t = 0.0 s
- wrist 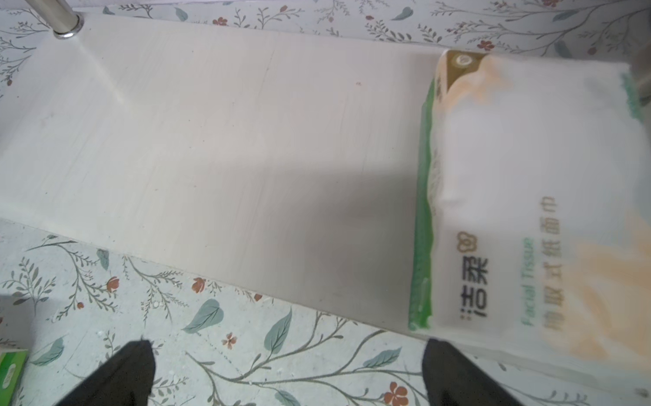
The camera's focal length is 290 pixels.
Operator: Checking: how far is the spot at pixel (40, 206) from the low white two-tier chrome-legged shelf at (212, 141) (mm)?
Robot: 135
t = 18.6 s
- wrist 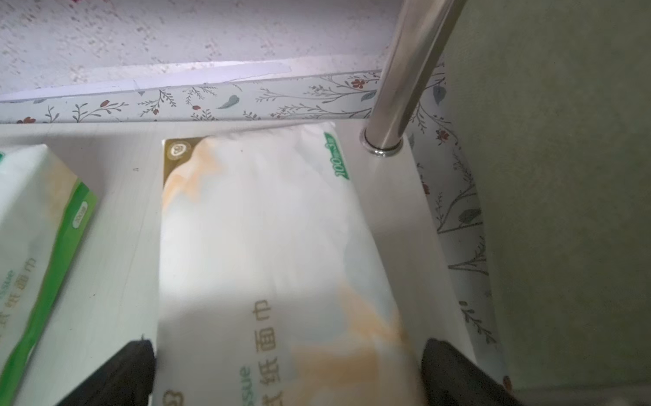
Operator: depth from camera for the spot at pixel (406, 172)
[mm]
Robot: 208
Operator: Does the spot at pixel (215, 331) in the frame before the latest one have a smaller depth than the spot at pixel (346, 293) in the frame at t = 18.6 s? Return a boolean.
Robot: False
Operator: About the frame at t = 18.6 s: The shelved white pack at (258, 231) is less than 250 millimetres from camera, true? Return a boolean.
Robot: True
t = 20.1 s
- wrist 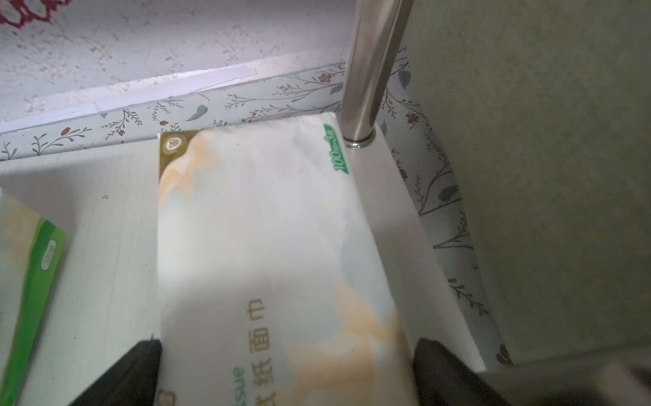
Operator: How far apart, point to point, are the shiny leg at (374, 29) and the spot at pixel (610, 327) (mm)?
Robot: 140
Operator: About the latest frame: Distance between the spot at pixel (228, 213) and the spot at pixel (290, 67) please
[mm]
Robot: 311
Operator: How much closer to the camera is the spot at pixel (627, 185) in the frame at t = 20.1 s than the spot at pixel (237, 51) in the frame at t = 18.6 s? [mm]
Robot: 266
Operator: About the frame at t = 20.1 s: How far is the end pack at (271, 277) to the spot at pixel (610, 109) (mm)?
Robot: 103
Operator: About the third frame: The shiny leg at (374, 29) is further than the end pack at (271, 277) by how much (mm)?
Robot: 51
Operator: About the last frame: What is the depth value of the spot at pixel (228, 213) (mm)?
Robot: 108
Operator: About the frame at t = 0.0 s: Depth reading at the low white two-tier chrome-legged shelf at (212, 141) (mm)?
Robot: 209
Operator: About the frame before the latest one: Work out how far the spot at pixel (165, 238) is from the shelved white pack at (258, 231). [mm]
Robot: 35
